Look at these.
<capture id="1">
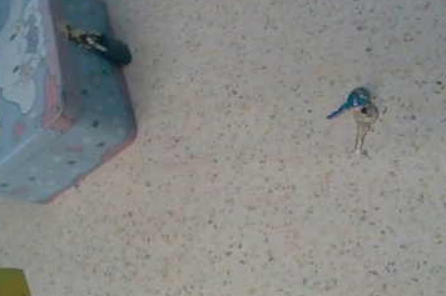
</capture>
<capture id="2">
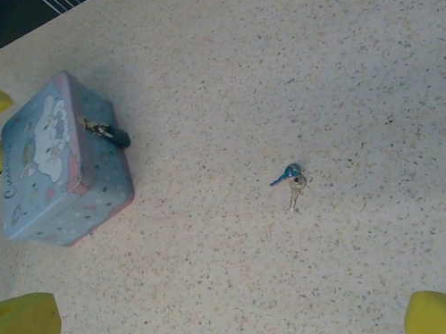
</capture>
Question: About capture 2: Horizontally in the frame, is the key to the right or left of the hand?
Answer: Right

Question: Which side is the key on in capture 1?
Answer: Right

